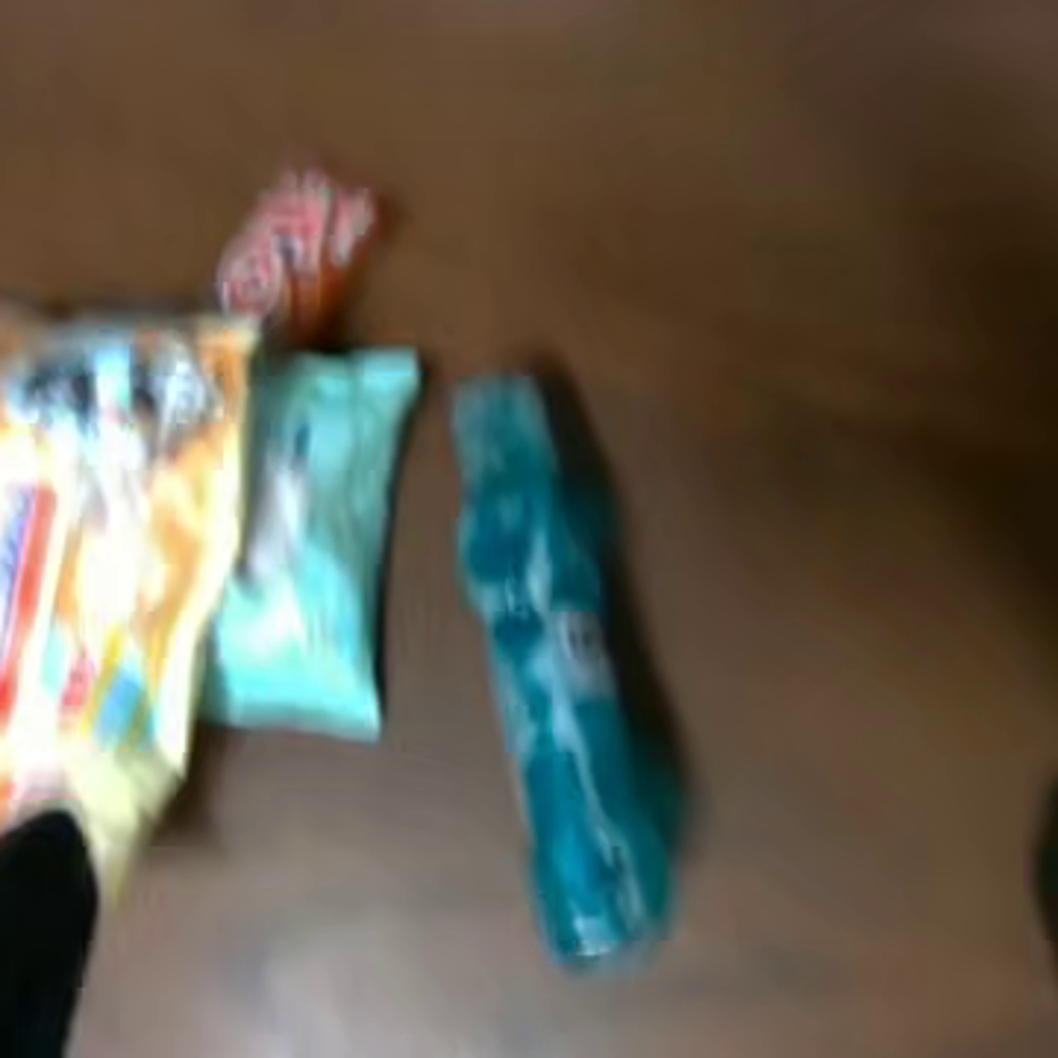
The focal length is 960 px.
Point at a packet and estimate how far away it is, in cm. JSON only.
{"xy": [295, 621], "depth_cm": 31.1}
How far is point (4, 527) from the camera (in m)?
0.292
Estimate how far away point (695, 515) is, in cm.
33.6
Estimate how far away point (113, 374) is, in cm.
28.7
